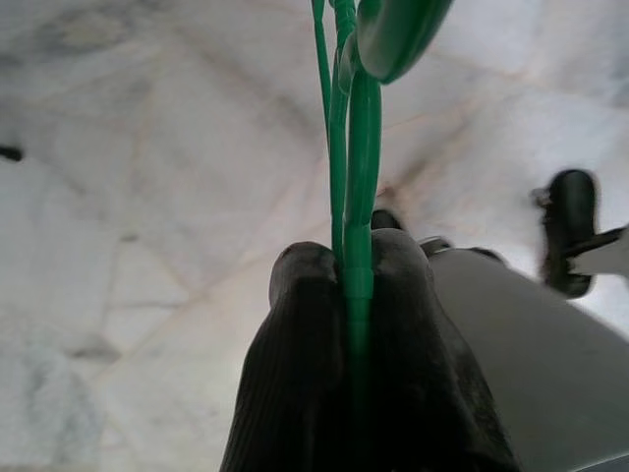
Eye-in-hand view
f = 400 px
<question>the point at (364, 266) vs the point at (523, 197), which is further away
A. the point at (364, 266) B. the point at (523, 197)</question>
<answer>B</answer>
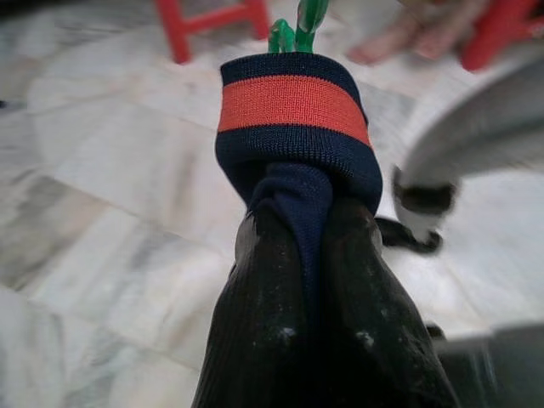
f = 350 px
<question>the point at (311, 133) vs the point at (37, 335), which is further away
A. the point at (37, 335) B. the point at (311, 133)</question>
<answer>A</answer>
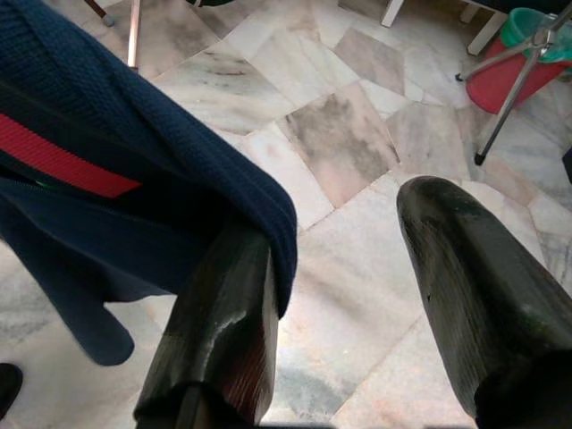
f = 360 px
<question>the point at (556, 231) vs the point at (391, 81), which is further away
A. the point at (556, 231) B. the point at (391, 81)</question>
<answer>B</answer>
